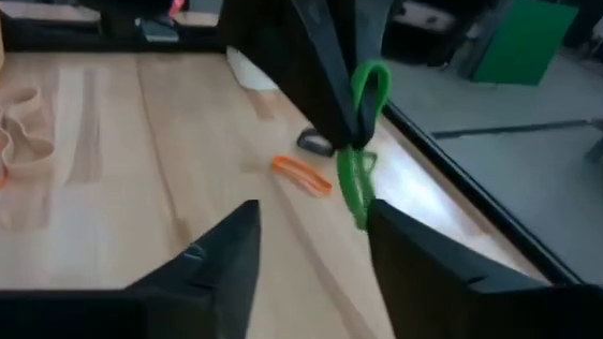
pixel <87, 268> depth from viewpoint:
0.27m
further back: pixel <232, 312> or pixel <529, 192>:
pixel <529, 192>
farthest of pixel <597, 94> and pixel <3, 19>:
pixel <597, 94>
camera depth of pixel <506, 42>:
2.97m
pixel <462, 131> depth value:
2.41m
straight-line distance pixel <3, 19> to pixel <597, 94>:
4.64m
